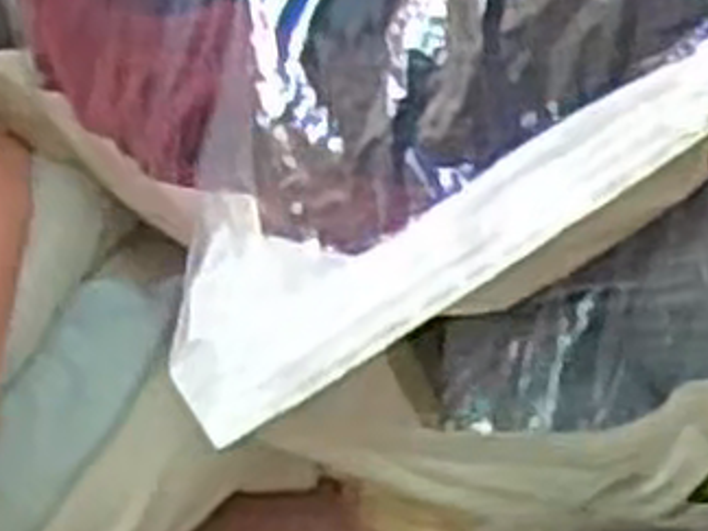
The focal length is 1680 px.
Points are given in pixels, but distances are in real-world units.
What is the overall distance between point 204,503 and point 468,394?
15.4 cm

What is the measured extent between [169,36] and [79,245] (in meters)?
0.216

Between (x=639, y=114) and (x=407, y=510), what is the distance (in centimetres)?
28.9

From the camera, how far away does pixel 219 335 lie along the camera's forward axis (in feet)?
1.880

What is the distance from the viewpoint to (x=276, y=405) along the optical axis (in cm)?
56.9

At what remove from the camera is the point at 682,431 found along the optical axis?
0.802m

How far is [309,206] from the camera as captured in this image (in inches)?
23.38

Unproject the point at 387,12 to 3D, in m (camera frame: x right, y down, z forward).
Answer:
(0.013, -0.095, 0.623)

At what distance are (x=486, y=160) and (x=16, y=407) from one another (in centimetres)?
30.0

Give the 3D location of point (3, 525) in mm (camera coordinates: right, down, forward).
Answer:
(-162, 120, 782)

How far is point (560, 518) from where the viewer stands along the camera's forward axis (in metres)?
0.768

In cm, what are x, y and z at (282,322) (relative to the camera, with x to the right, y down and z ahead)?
(-2.4, 1.9, 57.8)

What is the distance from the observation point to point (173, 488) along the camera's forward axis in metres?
0.836

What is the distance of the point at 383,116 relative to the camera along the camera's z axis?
1.980 feet

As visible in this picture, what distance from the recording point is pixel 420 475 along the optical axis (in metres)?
0.781

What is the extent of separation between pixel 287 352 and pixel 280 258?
33mm

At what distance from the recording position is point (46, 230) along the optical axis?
851 millimetres
